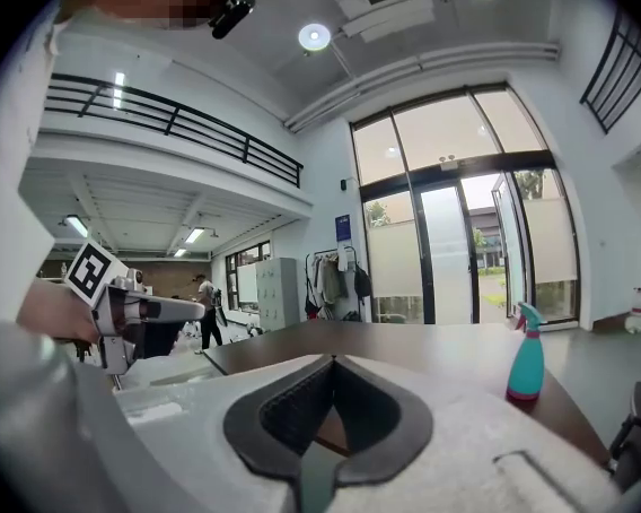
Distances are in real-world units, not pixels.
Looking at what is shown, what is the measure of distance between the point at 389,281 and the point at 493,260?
67.76 inches

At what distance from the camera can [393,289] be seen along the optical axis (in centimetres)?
261.1

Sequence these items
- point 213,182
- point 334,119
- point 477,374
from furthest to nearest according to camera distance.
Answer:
point 334,119, point 213,182, point 477,374

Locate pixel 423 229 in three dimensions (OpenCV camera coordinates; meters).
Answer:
(1.563, -0.430, 2.347)

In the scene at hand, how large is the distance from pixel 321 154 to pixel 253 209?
69.56 inches

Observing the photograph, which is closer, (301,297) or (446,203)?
(446,203)

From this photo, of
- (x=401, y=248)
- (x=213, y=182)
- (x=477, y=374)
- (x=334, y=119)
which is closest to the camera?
(x=477, y=374)

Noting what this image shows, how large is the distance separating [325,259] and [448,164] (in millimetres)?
2424

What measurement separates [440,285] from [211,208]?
4.12 m

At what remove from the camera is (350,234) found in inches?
110.08

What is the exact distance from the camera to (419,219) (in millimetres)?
2383

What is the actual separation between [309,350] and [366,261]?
2.36m

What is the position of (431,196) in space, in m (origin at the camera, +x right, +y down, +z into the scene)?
(1.704, -0.977, 2.306)

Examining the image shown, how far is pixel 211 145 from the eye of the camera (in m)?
2.12

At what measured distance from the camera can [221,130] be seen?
225.2 centimetres

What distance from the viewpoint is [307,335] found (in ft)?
2.71

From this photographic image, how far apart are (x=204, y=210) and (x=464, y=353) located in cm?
391.5

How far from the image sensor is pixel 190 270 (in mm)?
5356

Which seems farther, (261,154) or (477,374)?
(261,154)

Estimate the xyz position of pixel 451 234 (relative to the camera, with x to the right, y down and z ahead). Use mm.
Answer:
(1910, -360, 2107)

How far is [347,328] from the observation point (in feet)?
2.91

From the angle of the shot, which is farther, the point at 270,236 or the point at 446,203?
the point at 270,236

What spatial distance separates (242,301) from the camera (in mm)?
5284
